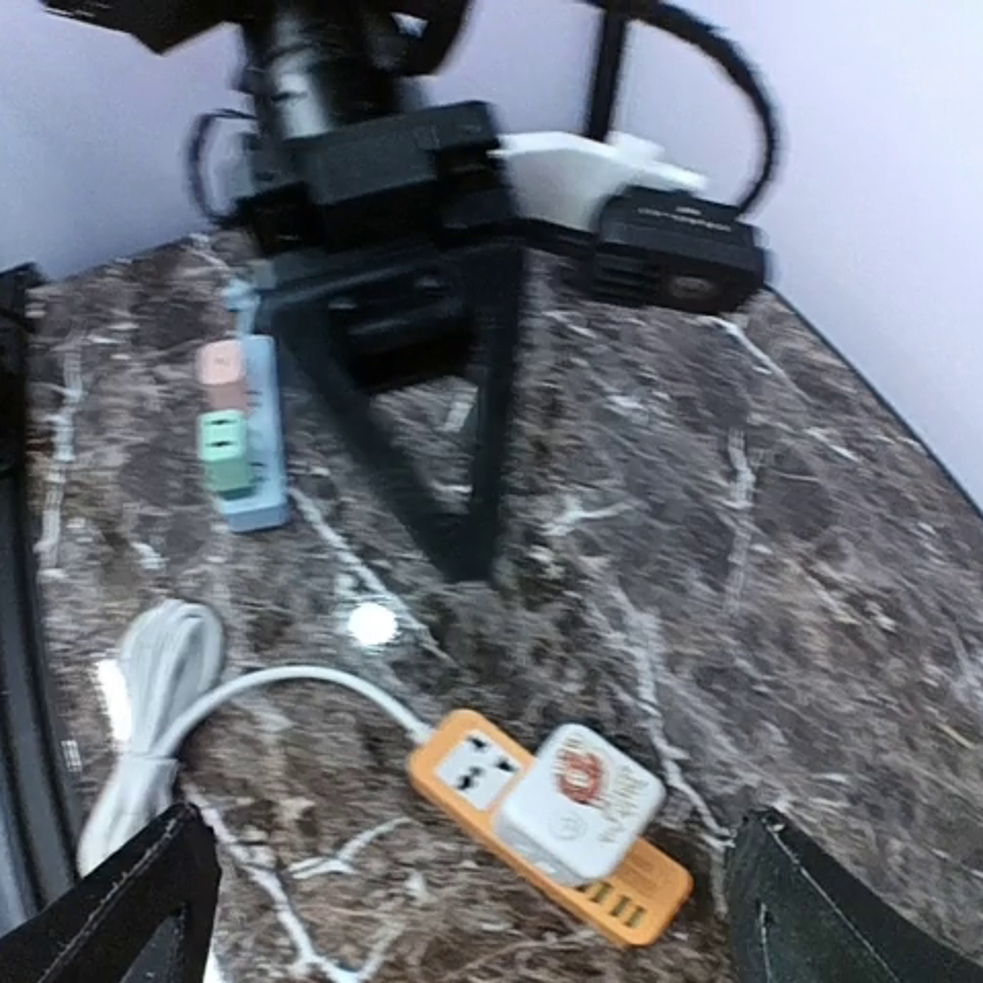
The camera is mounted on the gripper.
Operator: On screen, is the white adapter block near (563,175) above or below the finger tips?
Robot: above
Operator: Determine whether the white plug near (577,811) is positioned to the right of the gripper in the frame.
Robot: yes
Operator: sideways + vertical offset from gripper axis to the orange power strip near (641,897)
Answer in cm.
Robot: 8.4 to the right; 23.0 down
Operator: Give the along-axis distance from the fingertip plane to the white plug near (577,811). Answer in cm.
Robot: 13.2
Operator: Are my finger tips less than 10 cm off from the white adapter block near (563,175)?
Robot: no
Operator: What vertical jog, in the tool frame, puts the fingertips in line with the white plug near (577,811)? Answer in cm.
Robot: 15.7 down
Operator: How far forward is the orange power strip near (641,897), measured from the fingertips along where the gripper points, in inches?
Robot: 5.1
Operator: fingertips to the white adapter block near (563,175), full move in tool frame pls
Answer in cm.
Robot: 2.4 to the right; 8.9 up; 14.2 forward
